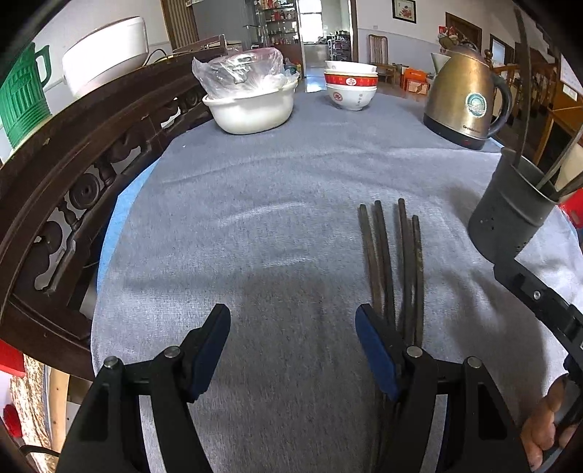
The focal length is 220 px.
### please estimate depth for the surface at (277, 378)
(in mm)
That's 134 mm.

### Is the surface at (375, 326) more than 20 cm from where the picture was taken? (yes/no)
No

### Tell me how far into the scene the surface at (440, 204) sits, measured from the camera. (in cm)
21.8 cm from the camera.

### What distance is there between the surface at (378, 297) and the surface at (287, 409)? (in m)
Roughly 0.106 m.

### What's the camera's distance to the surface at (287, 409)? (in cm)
11.9 cm from the camera.

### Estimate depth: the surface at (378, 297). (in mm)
The camera is 161 mm from the surface at (378, 297).

